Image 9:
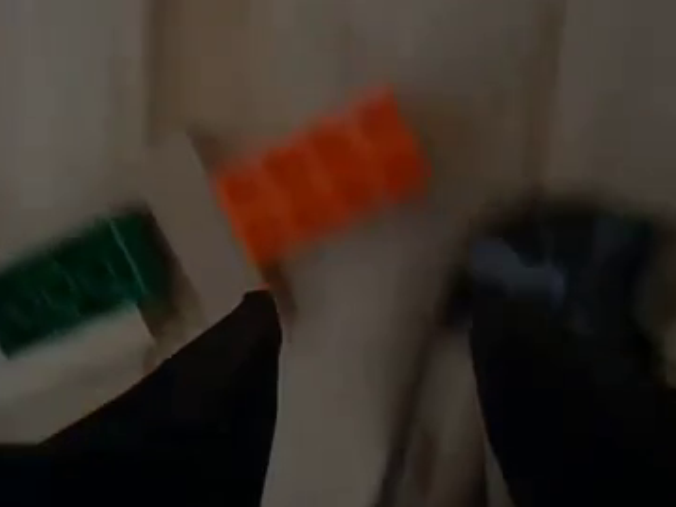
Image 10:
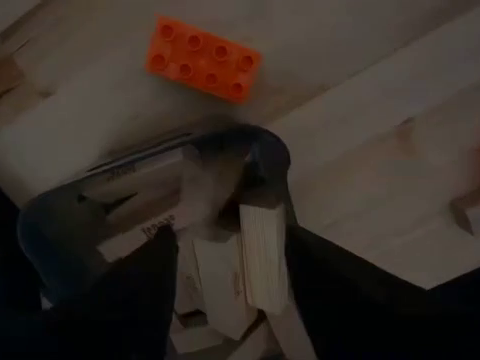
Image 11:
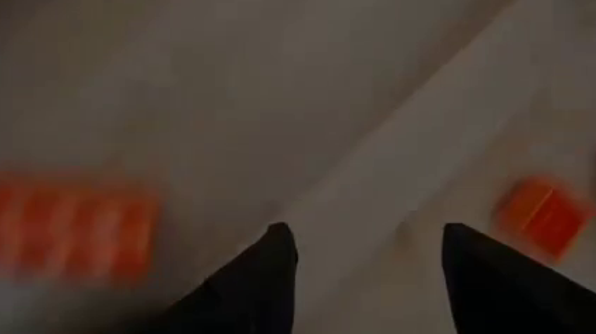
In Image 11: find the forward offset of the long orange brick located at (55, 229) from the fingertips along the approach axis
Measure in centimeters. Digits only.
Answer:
5.4
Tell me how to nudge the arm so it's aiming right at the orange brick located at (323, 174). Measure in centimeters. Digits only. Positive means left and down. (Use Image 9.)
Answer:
+1.1, -0.4
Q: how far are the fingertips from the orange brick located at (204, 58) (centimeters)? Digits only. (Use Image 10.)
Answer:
12.1
